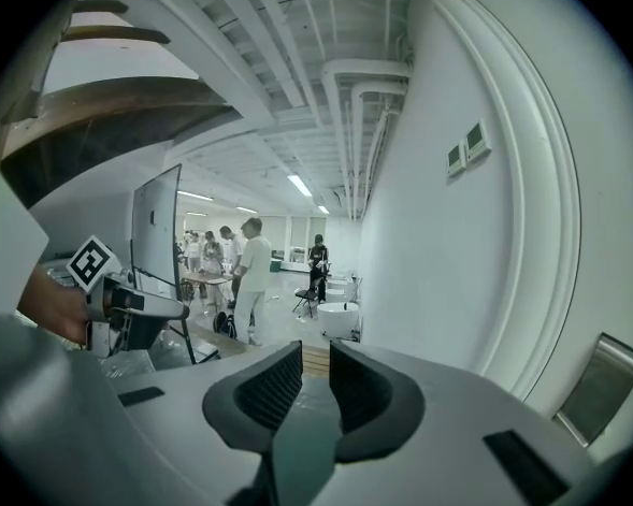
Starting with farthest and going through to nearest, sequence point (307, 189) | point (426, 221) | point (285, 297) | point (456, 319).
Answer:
point (285, 297), point (307, 189), point (426, 221), point (456, 319)

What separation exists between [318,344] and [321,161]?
2844 millimetres

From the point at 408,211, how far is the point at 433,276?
48.1 centimetres

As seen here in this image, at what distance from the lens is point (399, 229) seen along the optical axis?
40.66 inches

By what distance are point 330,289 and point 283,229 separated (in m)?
2.201

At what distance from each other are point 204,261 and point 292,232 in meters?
2.419

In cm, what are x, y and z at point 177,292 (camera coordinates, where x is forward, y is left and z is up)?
(95.8, 102.6, -28.5)

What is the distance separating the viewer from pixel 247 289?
1.824m

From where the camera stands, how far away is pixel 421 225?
639mm

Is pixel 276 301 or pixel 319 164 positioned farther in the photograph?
pixel 276 301

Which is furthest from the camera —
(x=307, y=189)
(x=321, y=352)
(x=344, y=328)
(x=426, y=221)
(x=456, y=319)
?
(x=307, y=189)

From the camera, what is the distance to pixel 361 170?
2185 mm

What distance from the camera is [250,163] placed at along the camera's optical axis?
2.572 meters

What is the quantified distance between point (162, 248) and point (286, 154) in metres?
2.179

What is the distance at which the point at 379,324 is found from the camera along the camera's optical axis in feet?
4.023

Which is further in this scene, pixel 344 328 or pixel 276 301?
pixel 276 301

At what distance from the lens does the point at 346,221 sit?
4.366 m

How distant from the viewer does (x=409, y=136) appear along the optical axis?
0.760 m

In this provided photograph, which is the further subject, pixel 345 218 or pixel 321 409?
pixel 345 218

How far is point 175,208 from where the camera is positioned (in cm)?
92.7

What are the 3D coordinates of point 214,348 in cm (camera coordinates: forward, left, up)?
(134.7, 105.3, -98.0)

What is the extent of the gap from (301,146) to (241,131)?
0.887m

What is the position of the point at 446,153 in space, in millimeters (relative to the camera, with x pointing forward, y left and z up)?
(405, -424, 331)
